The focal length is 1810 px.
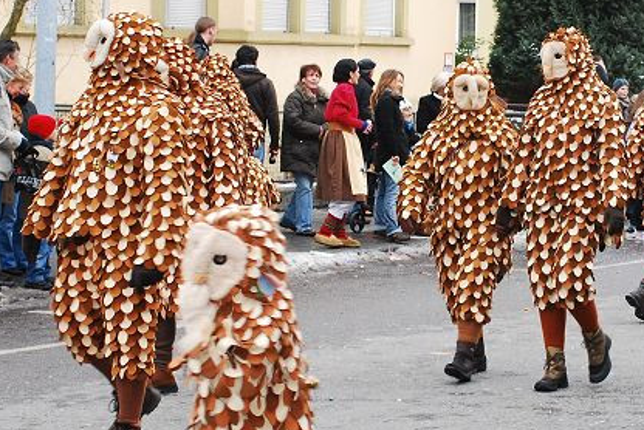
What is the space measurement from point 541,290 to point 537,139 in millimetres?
850

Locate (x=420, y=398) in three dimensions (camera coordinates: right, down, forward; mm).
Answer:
(526, 980, 9705)

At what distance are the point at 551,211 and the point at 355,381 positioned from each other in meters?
1.47

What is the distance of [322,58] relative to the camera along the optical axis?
25173mm

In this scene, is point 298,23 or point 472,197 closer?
point 472,197

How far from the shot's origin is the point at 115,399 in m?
8.04

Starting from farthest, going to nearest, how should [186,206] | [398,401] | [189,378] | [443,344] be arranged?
1. [443,344]
2. [398,401]
3. [186,206]
4. [189,378]

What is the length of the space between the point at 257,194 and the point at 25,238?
2100 millimetres

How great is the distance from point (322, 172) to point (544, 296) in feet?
27.2

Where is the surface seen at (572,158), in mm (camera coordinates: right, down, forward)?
(1381, -311, 9933)

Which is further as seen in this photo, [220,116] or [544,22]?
[544,22]

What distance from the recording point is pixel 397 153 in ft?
62.4

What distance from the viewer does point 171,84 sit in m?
8.51

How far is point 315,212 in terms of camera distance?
2159 cm

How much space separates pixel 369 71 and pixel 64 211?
12064mm

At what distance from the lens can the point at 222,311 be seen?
4614mm

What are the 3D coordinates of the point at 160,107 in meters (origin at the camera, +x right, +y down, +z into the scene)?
(-0.69, -0.46, 7.83)

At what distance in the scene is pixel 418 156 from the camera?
10513 millimetres

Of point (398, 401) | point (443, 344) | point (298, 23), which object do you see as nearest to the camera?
point (398, 401)

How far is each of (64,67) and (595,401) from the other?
12823mm

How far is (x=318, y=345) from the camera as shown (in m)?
11.6

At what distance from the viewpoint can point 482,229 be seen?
33.6ft

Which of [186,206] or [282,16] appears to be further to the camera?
[282,16]
